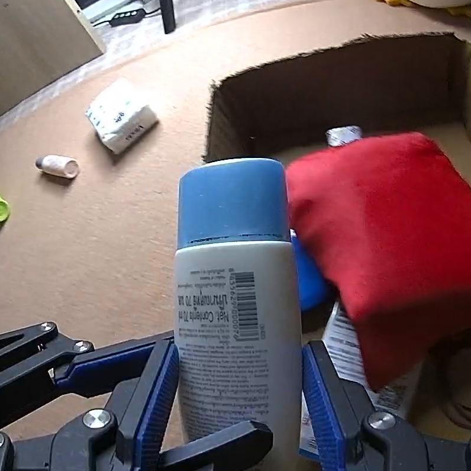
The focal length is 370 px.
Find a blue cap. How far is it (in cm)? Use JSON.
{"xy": [237, 199], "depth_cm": 11.6}
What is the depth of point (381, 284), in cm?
13.7
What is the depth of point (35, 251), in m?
0.332
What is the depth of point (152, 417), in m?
0.083
